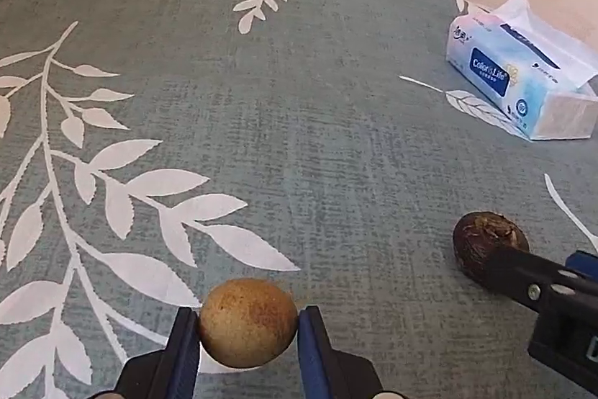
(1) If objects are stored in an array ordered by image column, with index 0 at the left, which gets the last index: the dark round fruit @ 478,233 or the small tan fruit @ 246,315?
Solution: the dark round fruit
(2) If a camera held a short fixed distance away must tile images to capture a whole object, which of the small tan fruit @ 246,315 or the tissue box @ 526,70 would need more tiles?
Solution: the tissue box
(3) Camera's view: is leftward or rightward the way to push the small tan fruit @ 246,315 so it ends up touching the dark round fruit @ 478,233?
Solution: rightward
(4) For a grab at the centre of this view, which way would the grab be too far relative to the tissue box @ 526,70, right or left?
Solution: left
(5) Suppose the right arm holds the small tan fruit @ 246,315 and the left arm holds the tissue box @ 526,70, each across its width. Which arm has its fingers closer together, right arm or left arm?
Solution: right arm
